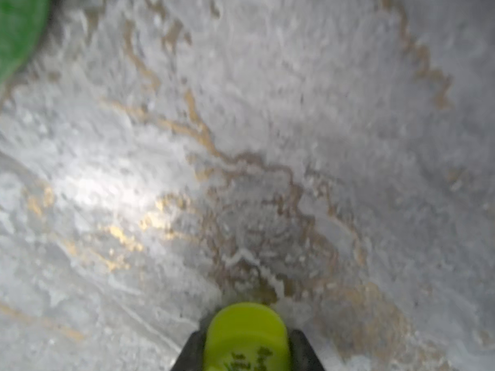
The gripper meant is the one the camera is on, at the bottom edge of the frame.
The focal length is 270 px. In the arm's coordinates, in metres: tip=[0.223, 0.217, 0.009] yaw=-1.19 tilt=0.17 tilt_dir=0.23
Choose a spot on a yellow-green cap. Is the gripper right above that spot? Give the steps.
Yellow-green cap: pixel (246, 363)
Spot straight below the gripper: (250, 347)
Offset right in the image ≈ -0.001 m
Offset up in the image ≈ 0.007 m, after correcting for the viewing angle (in raw pixels, the point is below the landing spot)
Image right, in the arm's axes = (cos(yaw), sin(yaw)) = (cos(-1.19), sin(-1.19)) = (0.372, -0.928)
Image up, in the arm's axes = (-sin(yaw), cos(yaw)) = (0.928, 0.372)
Move = offset right × image right + offset up × image up = -0.001 × (0.372, -0.928) + 0.007 × (0.928, 0.372) = (0.006, 0.004) m
New position = tip + move = (0.223, 0.217) + (0.006, 0.004) = (0.229, 0.221) m
Distance to move = √(0.006² + 0.004²) = 0.007 m
Lined up (within 0.02 m)? 0.007 < 0.02, so yes
